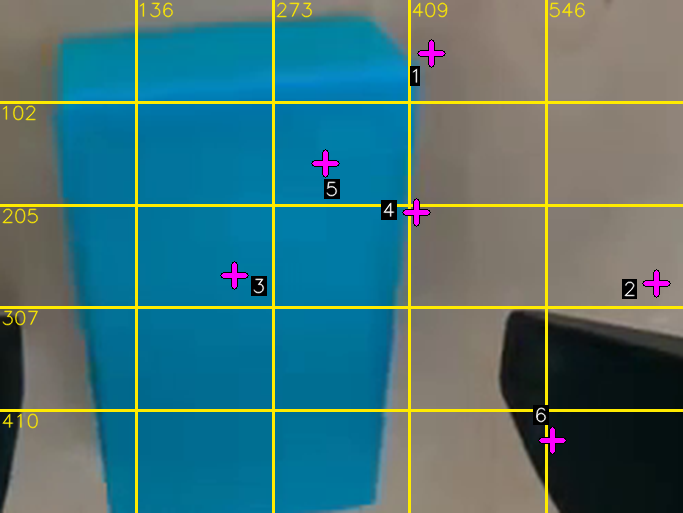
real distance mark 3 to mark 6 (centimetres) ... 4.0
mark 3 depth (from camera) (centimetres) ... 9.2
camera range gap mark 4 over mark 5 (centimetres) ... 2.6
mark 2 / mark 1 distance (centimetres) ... 5.1
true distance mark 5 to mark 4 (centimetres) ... 2.8
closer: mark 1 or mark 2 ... mark 1
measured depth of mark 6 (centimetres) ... 10.4
